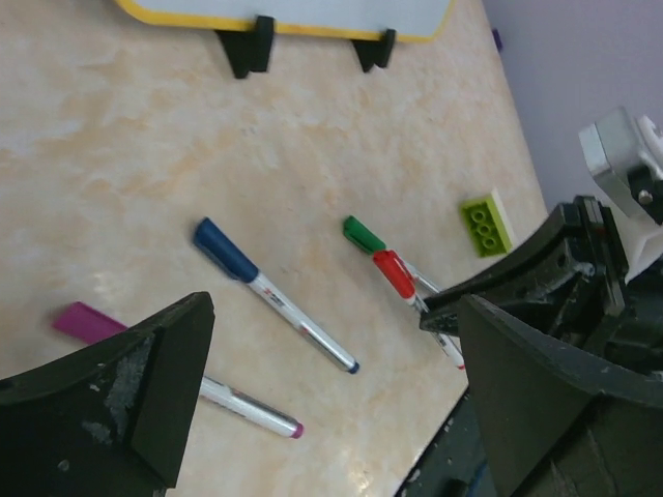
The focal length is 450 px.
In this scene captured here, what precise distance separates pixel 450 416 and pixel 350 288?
162 millimetres

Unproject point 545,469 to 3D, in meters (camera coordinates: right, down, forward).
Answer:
(0.041, 0.042, 0.084)

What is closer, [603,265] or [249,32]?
[603,265]

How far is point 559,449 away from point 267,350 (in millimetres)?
192

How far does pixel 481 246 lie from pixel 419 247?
124 mm

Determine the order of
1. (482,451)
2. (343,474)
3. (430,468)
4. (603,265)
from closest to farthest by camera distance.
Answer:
(603,265)
(343,474)
(430,468)
(482,451)

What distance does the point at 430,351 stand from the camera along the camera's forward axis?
0.381 metres

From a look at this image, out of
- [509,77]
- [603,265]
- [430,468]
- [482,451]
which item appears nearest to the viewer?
[603,265]

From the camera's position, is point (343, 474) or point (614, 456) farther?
point (343, 474)

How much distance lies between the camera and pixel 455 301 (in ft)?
0.987

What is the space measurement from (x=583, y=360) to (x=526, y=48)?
0.771 meters

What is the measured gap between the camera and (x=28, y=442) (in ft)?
0.201

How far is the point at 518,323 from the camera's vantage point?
11.9 centimetres

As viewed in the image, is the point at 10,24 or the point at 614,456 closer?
the point at 614,456

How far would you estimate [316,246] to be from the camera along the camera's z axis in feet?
0.985

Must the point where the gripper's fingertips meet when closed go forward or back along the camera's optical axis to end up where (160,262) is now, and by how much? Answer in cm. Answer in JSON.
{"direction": "forward", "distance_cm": 6.7}

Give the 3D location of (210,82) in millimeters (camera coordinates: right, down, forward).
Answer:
(-70, -97, 260)

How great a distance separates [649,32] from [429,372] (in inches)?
24.02

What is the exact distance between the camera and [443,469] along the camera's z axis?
1.179 feet

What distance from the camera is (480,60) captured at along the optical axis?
0.622 metres

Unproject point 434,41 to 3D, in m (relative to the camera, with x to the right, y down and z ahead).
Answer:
(0.120, -0.240, 0.516)

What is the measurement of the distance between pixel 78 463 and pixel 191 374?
2.15 inches

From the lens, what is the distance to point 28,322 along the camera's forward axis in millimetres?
171

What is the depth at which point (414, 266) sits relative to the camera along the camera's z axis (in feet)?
1.274

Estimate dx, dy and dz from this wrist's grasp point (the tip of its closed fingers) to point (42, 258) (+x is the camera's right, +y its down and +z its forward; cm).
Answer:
(-11.6, -1.5, 3.0)

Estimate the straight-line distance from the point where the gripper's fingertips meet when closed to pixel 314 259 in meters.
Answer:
0.149

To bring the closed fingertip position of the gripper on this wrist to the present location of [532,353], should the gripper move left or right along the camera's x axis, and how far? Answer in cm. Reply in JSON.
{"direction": "right", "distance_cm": 4.3}
